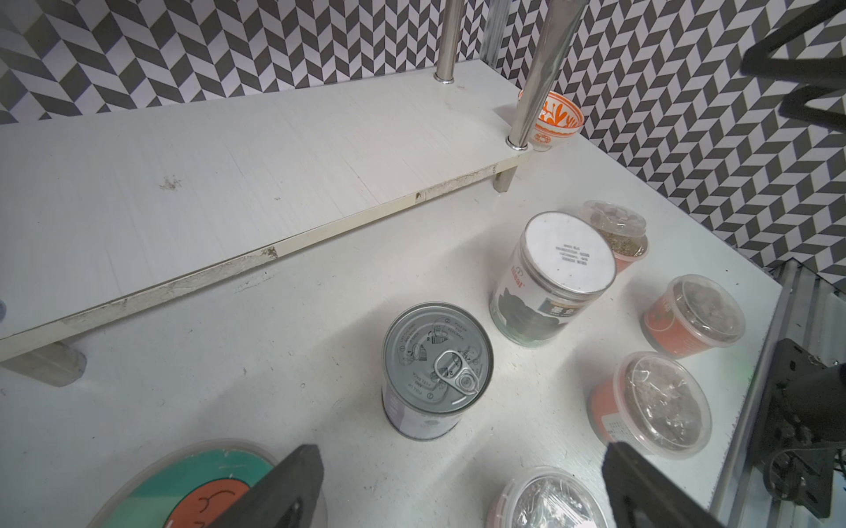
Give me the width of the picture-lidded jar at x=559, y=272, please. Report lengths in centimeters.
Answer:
7.2 centimeters
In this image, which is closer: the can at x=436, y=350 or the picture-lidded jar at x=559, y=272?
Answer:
the can
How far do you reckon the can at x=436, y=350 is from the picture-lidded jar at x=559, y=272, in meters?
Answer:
0.115 meters
